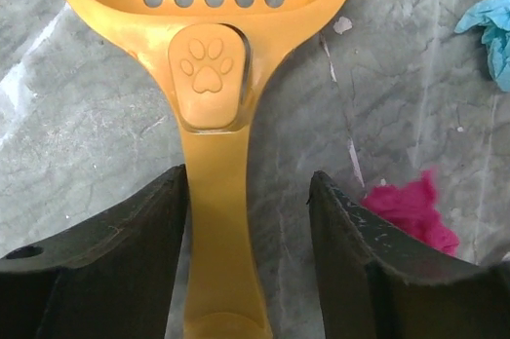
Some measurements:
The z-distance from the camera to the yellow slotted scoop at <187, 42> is 11.2 cm.
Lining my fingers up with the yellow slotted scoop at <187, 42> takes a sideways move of 1.5 cm to the left.
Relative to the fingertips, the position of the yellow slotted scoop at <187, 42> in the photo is higher.
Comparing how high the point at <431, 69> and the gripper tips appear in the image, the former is higher.
